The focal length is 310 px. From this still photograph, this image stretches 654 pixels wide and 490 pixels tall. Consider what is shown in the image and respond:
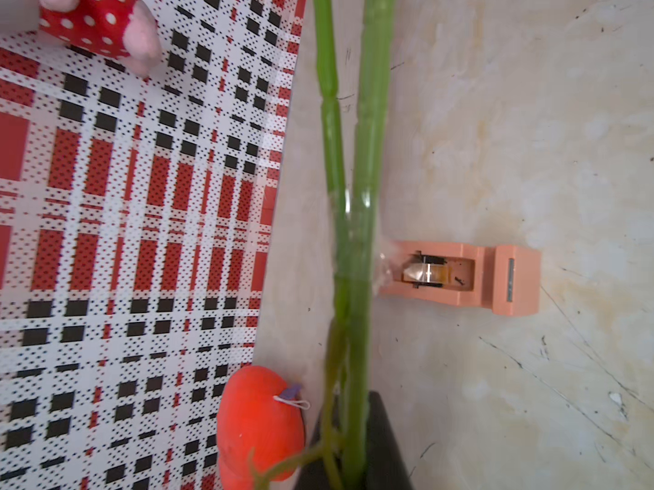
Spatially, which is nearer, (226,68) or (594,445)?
(594,445)

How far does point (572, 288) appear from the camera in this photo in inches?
8.09

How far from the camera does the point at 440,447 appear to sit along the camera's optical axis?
10.65 inches

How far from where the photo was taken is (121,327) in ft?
1.492

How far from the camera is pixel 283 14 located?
0.546m

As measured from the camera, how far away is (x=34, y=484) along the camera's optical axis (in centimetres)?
41.2

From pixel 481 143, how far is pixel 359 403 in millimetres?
266

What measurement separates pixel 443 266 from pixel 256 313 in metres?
0.430

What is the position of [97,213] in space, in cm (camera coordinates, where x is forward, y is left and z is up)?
(42.2, 29.4, 3.9)

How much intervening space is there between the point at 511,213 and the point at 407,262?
93 mm

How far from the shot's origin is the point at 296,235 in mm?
476

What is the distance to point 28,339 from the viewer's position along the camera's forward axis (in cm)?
39.4

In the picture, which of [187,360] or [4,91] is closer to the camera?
[4,91]

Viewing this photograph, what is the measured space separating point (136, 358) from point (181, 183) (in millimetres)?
246

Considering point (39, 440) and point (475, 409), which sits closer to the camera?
point (475, 409)

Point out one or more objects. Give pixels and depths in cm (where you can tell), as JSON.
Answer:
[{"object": "dispenser", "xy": [462, 277], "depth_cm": 23.0}, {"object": "stems", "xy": [370, 155]}]

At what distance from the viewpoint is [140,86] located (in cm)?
43.5

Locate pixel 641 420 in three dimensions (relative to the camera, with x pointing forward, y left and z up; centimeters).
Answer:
(17.4, -19.0, -10.0)
